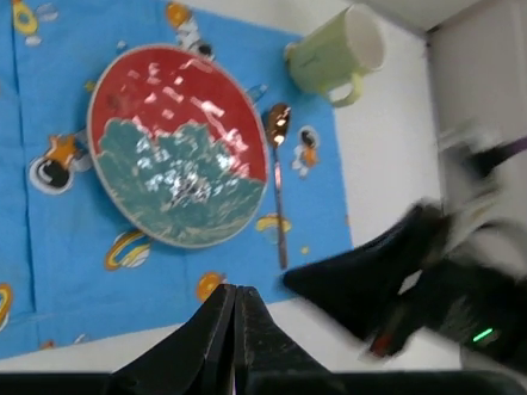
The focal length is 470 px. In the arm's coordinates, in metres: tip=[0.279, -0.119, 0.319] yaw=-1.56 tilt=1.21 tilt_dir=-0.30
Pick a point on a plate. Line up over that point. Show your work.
Plate: pixel (179, 152)
Where the gripper would land: (15, 324)
Offset right in the image ≈ 0.142 m
Offset up in the image ≈ 0.183 m
Image right, in the arm's axes = (cos(yaw), sin(yaw)) = (cos(-1.56), sin(-1.56)) = (0.011, -1.000)
Image up, in the arm's axes = (-sin(yaw), cos(yaw)) = (1.000, 0.011)
Move = offset right · image right + offset up · image up = 0.142 · (0.011, -1.000) + 0.183 · (1.000, 0.011) = (0.185, -0.140) m
Goal = tip + move = (0.279, -0.119) + (0.185, -0.140) = (0.464, -0.259) m
Length of the move = √(0.185² + (-0.140)²) = 0.232 m
Lined up to begin with (within 0.02 m)? 0.232 ≥ 0.02, so no
